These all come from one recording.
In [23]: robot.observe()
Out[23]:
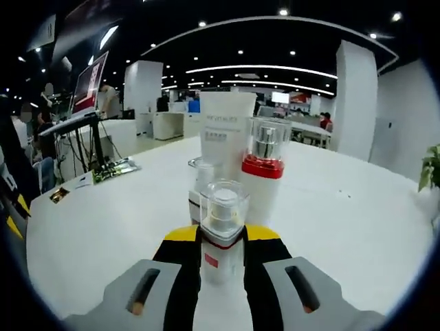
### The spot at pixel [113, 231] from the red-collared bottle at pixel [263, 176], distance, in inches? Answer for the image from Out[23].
Around 9.2 inches

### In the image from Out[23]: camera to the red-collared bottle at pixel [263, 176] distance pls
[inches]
Around 4.5 inches

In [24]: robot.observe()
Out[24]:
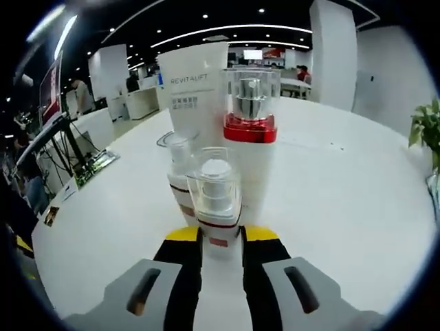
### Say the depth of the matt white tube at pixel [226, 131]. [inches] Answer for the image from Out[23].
Around 5.4 inches

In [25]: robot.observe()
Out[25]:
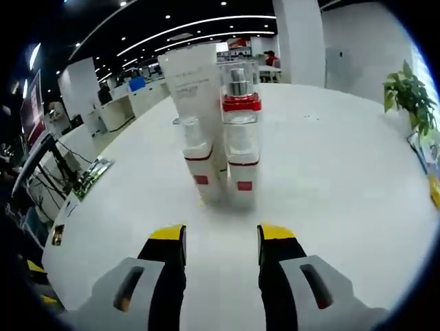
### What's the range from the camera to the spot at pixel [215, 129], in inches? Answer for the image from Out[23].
Around 5.6 inches

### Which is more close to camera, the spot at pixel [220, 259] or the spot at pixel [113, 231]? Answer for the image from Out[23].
The spot at pixel [220, 259]

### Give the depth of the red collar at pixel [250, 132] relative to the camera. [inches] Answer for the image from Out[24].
Around 3.5 inches

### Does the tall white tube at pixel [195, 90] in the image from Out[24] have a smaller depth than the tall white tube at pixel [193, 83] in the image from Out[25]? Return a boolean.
True

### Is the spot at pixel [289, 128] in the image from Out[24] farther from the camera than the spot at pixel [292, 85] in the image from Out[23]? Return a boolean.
False

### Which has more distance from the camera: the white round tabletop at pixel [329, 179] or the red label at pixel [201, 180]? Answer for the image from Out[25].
The white round tabletop

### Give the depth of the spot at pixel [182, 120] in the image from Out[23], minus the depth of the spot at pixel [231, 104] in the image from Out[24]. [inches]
144.0 inches

